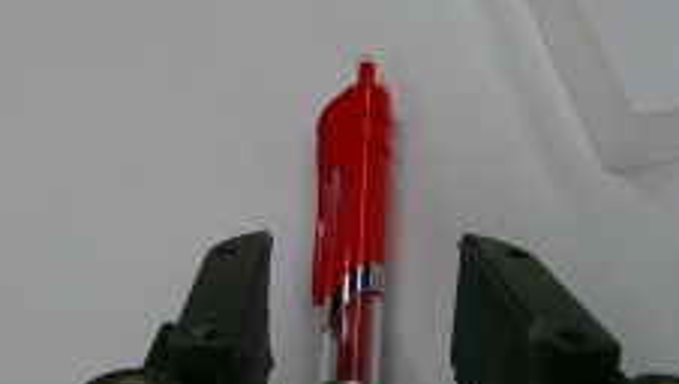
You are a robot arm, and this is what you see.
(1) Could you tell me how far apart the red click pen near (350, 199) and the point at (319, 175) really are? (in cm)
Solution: 1.0 cm
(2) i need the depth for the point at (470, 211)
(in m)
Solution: 0.139 m
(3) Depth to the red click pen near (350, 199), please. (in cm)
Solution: 13.2 cm
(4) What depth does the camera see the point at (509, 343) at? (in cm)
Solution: 7.9 cm
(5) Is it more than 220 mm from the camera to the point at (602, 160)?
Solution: no
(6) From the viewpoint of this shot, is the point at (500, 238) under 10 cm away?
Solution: no
